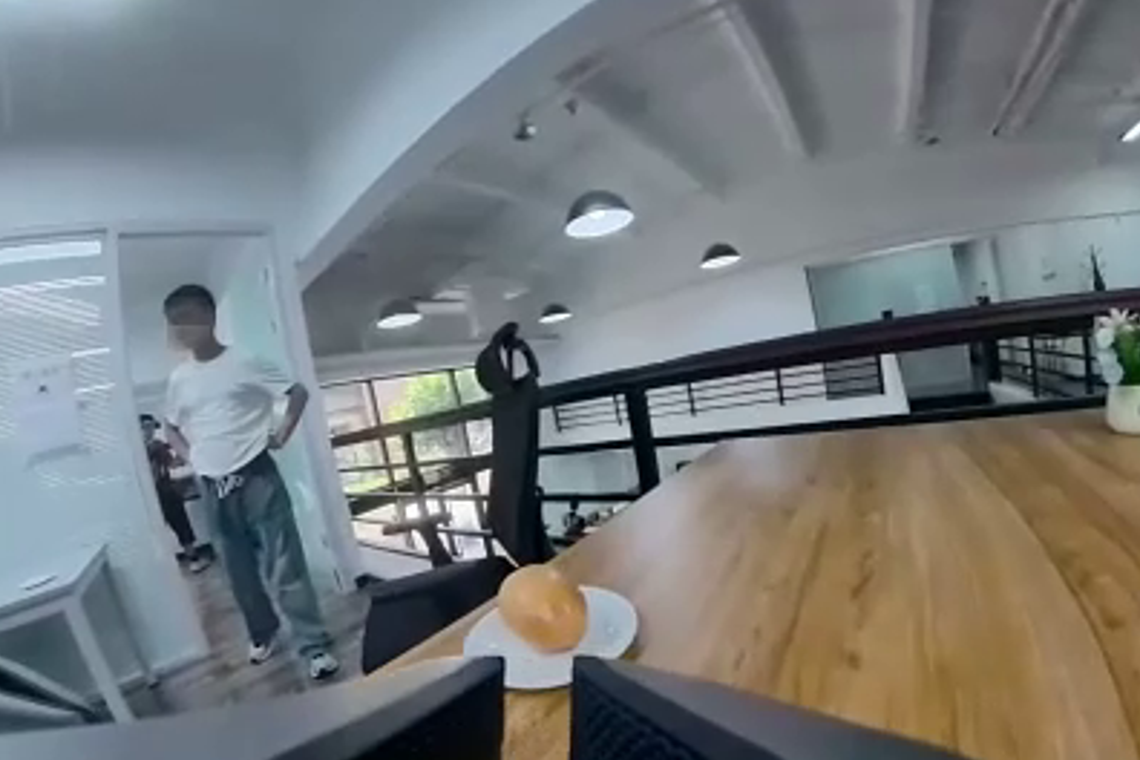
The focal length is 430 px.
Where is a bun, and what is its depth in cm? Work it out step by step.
Location: (539, 608)
Opposite edges: (501, 586), (584, 628)
Apparent span = √((584 - 501)² + (628 - 586)²) = 93 px
Physical span ≈ 7.9 cm
Distance from the camera = focal length × physical span / apparent span = 430 × 7.9 / 93 = 36.5 cm
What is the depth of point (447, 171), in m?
3.918
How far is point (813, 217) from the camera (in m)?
4.682
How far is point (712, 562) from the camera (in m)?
0.444
